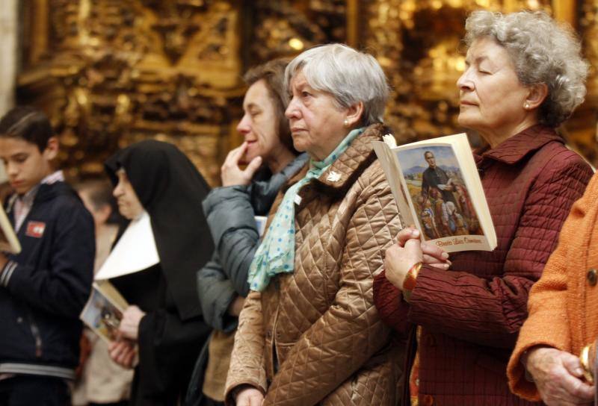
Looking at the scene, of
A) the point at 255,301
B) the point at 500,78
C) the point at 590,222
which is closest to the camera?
the point at 590,222

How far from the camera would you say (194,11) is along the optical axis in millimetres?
10644

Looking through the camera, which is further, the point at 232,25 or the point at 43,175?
the point at 232,25

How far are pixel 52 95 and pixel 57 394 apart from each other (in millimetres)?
3780

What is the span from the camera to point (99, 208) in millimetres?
9126

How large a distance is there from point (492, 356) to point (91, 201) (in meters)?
5.69

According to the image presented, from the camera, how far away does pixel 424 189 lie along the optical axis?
3.67 meters

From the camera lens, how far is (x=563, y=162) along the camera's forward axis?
3.69 metres

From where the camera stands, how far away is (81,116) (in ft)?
31.9

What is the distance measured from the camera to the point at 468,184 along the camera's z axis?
3.53 metres

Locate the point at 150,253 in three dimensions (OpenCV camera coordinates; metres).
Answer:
(-0.57, 0.19, 6.20)

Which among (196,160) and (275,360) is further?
(196,160)

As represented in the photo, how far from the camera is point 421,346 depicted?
13.0 ft

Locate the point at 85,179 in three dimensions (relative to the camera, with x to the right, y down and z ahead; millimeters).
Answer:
(-1303, -144, 9911)

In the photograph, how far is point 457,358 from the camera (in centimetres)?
380

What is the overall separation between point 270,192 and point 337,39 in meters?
5.03

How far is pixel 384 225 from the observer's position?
4203 mm

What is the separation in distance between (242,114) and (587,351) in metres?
7.31

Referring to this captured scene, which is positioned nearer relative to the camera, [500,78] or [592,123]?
[500,78]

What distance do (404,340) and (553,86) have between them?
0.82 metres

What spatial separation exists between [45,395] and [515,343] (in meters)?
3.18

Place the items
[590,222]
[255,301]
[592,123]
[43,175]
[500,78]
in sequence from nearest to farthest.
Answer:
[590,222] < [500,78] < [255,301] < [43,175] < [592,123]

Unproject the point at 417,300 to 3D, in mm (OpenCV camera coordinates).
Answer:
(266, 219, 3641)
